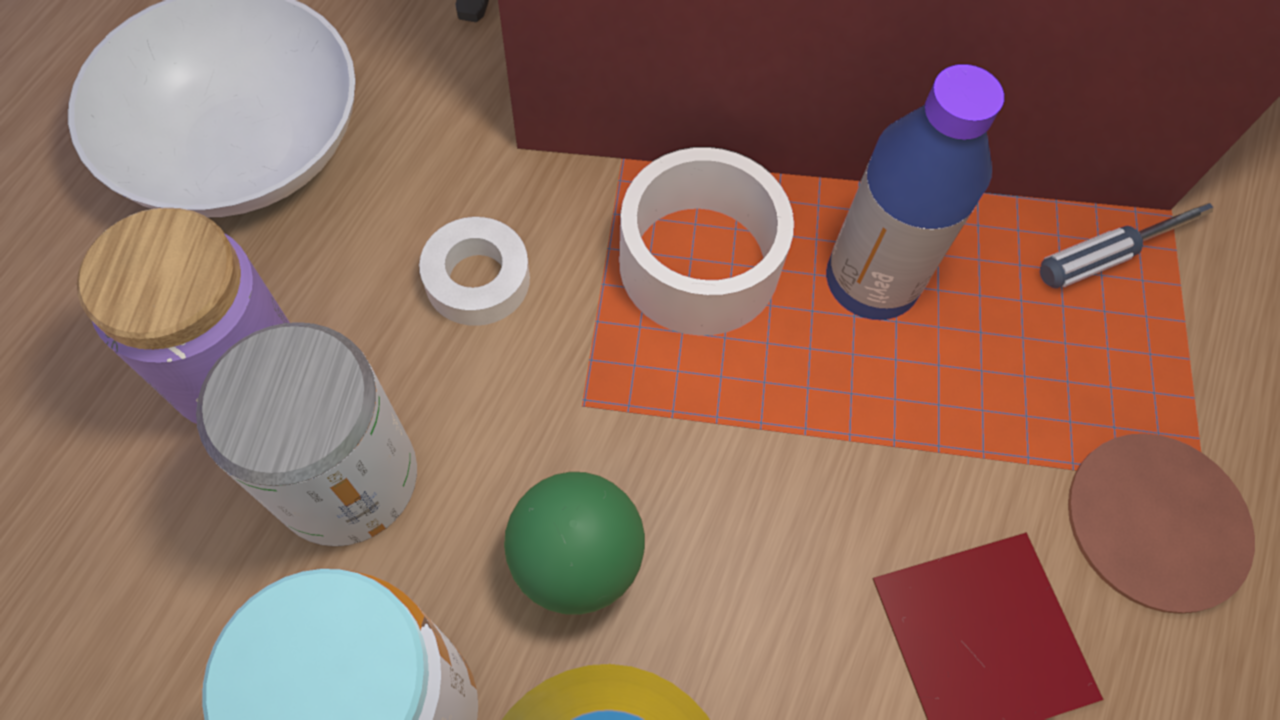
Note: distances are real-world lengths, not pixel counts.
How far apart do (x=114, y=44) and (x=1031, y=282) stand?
1.806 feet

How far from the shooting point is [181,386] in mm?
458

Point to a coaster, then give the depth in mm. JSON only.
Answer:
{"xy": [1161, 523], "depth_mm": 508}

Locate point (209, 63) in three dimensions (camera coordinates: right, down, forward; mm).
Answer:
(-264, -182, 600)

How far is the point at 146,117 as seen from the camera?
58.2 centimetres

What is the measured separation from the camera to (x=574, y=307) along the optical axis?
0.55 meters

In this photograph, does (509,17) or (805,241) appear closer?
(509,17)

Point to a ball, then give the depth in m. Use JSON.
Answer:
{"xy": [574, 543], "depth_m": 0.431}

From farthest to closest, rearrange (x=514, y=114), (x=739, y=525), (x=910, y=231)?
(x=514, y=114), (x=739, y=525), (x=910, y=231)

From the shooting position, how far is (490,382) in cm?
53.3

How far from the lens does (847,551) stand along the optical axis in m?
0.50

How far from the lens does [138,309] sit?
42.1 centimetres

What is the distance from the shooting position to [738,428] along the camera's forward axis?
0.53 meters

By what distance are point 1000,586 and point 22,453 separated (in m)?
0.51

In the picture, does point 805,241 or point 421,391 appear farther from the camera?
point 805,241

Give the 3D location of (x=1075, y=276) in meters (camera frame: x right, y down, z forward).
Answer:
(0.248, -0.048, 0.557)

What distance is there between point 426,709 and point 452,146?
0.36m

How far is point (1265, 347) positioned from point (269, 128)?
599 millimetres

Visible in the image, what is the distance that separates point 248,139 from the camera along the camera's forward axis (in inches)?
23.18
